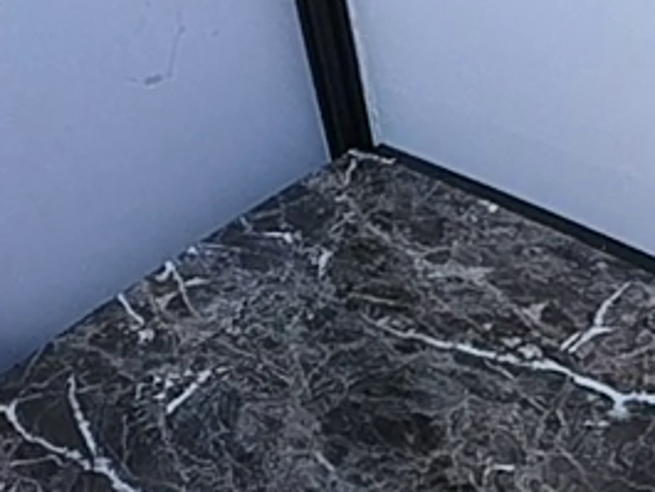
Can you tell me whether the spot at pixel 25,483 or the spot at pixel 40,300 is closer to the camera? Answer in a sentence. Answer: Of the spot at pixel 25,483 and the spot at pixel 40,300, the shallower in depth is the spot at pixel 25,483.
Which is the more faraway one, the spot at pixel 179,396 or the spot at pixel 159,119? Answer in a sentence. Answer: Ranking the spot at pixel 179,396 and the spot at pixel 159,119 by depth, the farther comes out as the spot at pixel 159,119.
Is the spot at pixel 535,134 in excess of 27 cm from the lens? Return a boolean. Answer: true
I'd like the distance from the camera to the spot at pixel 364,184. Answer in centimeters. Answer in a sentence. Answer: Relative to the camera, the spot at pixel 364,184 sits at a depth of 65.1 cm.
What distance is the spot at pixel 147,25 from the camera at? Answer in centimeters. Answer in a sentence. Answer: The depth at the spot at pixel 147,25 is 60.6 cm.
Find the real distance, not the image one, between the spot at pixel 40,300 and the spot at pixel 147,25. Answer in centimeters. Answer in a sentence. Answer: The spot at pixel 40,300 and the spot at pixel 147,25 are 21.5 cm apart.
